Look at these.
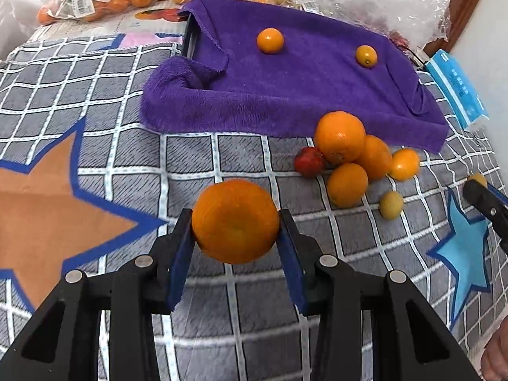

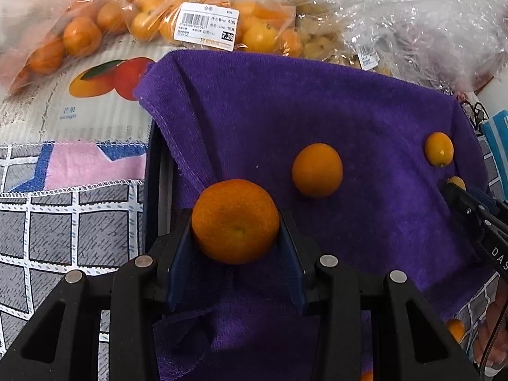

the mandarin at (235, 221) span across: 37 mm
